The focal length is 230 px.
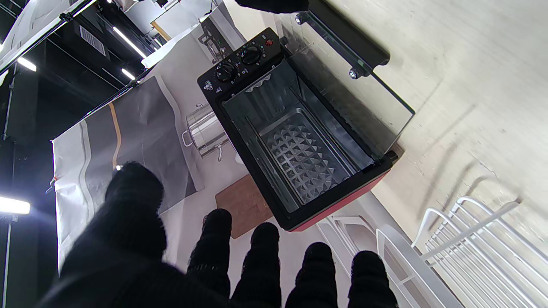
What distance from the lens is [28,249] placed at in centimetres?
223.2

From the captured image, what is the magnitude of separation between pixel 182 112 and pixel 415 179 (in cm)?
80.9

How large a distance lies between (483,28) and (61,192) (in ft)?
4.75

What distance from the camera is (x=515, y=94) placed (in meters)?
0.15

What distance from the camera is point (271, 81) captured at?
0.42 metres

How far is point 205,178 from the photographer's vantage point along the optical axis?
2.505ft

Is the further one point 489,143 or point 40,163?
point 40,163

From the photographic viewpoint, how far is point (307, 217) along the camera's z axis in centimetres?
32.1

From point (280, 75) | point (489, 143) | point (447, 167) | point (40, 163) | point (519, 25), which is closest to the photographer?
point (519, 25)

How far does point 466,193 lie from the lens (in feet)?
0.86

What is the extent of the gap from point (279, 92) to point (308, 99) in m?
0.05

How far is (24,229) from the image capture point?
7.316ft

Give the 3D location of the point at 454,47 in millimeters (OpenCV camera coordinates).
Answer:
(139, -81, 167)

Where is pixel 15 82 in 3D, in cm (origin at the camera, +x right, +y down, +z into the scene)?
(-264.3, -81.7, 243.8)

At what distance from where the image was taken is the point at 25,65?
8.439ft

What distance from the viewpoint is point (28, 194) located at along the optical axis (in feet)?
7.74

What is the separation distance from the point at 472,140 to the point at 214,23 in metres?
1.09

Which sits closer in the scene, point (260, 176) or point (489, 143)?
point (489, 143)

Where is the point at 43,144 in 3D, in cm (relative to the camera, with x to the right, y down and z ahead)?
(-250.7, -16.4, 263.9)

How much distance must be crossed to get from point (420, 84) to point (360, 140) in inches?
5.02

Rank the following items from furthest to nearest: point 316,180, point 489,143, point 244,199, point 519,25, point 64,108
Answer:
point 64,108 > point 244,199 > point 316,180 > point 489,143 > point 519,25

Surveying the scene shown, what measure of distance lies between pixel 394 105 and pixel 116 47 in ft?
15.97

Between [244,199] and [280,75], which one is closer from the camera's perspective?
[280,75]
